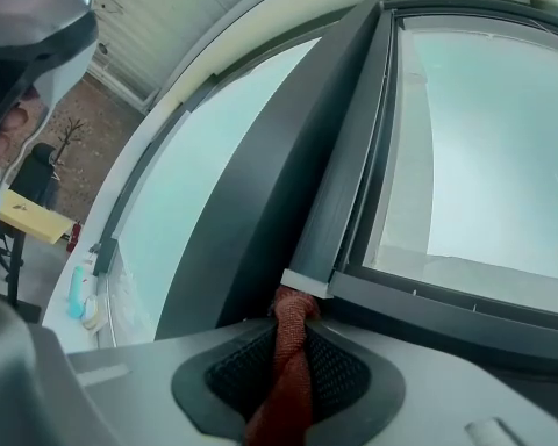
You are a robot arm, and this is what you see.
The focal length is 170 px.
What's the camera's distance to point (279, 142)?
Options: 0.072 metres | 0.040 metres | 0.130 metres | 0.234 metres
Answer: 0.130 metres
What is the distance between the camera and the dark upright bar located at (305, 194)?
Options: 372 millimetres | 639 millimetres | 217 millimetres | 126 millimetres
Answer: 126 millimetres
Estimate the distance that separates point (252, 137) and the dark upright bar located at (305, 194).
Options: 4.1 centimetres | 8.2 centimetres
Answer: 8.2 centimetres
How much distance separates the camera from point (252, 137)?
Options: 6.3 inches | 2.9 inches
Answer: 6.3 inches
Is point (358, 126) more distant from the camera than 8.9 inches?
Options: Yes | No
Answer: No
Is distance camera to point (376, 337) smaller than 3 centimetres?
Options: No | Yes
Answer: No
